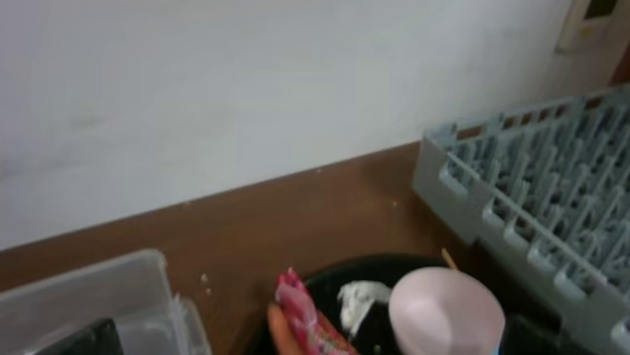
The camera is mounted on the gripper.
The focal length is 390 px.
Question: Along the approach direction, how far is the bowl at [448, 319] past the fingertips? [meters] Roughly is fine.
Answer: 0.28

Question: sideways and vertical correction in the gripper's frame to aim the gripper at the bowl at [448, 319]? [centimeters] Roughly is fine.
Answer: 16 right and 26 down

